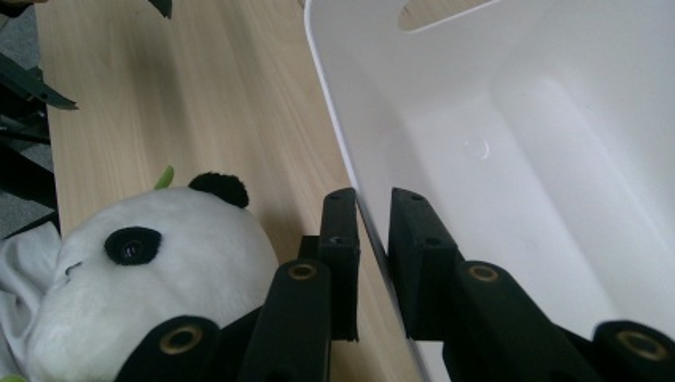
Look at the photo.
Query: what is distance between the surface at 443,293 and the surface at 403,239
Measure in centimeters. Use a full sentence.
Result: The actual distance between the surface at 443,293 and the surface at 403,239 is close to 1.6 centimeters.
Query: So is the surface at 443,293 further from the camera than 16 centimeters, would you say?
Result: No.
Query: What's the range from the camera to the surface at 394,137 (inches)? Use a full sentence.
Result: The surface at 394,137 lies at roughly 9.9 inches from the camera.
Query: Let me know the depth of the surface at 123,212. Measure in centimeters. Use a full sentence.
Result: The estimated depth of the surface at 123,212 from the camera is 18.3 centimeters.
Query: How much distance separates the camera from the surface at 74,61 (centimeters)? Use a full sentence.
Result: The distance from the camera to the surface at 74,61 is 33.8 centimeters.
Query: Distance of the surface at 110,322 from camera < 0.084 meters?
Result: No.
